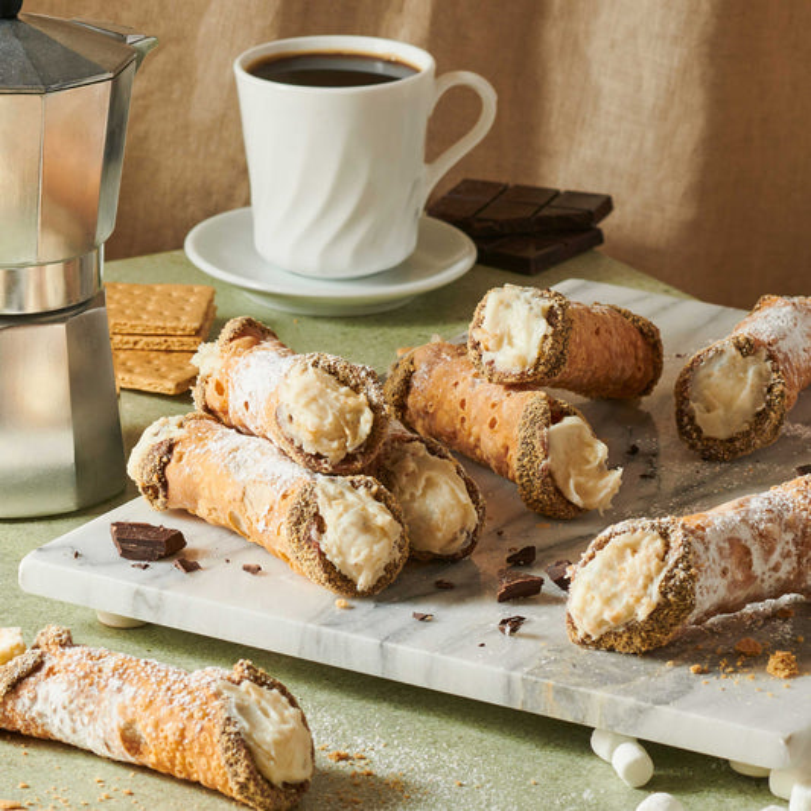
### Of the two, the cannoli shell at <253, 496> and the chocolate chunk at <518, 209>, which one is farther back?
chocolate chunk

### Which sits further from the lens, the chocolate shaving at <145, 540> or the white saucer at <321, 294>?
white saucer

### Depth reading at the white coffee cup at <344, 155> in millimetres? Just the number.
954

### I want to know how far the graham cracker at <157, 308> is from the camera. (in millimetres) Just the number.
964

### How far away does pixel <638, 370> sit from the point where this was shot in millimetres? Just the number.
874

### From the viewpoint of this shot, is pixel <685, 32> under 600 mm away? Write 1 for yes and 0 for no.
0

